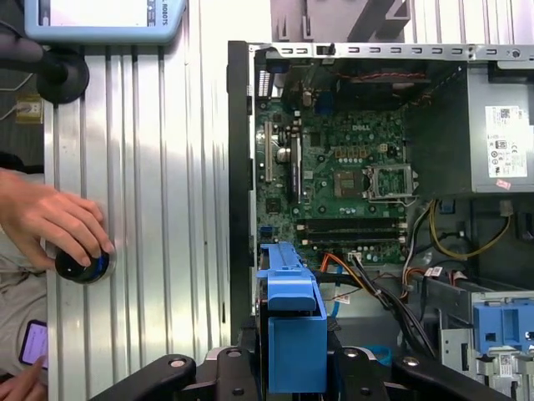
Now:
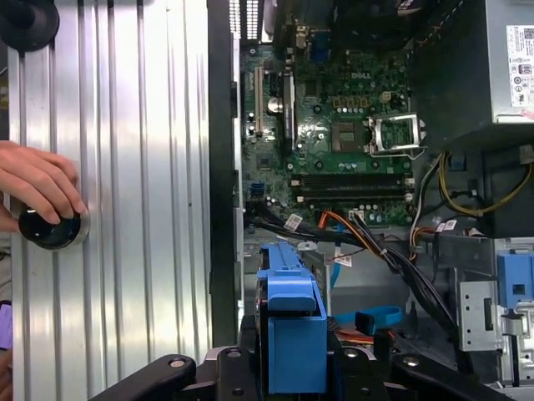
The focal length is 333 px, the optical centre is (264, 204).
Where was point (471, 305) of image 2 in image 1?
[450, 349]
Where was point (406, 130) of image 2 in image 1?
[401, 178]
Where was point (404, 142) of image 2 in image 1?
[399, 189]
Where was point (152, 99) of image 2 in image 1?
[171, 147]
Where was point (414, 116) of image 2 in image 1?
[408, 167]
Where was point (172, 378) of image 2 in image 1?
on the gripper
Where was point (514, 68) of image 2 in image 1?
[491, 143]
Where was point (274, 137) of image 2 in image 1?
[281, 184]
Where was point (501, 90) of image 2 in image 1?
[479, 163]
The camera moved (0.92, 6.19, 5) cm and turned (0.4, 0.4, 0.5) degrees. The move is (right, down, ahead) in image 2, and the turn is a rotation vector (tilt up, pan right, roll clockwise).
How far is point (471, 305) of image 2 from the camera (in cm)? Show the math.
In image 1: (450, 349)
Lens distortion: small
Without the rotation = (450, 349) rotated by (-0.4, -0.4, -0.5) degrees = (449, 350)
Parallax in y = 350 - 305 = 45 px
Pixels from centre = 350 - 204 = 146 px
Depth = (focal length * move down - pixels from centre * move ahead) / parallax = (333 * 6.19 - 146 * 5) / 45 = (2061.27 - 730) / 45 = 1331.27 / 45 = 29.6 cm
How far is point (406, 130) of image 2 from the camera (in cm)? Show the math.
In image 1: (401, 178)
Lens distortion: small
Without the rotation = (401, 178) rotated by (-0.4, -0.4, -0.5) degrees = (398, 179)
Parallax in y = 179 - 130 = 49 px
Pixels from centre = 179 - 204 = -25 px
Depth = (focal length * move down - pixels from centre * move ahead) / parallax = (333 * 6.19 - (-25) * 5) / 49 = (2061.27 - (-125)) / 49 = 2186.27 / 49 = 44.6 cm
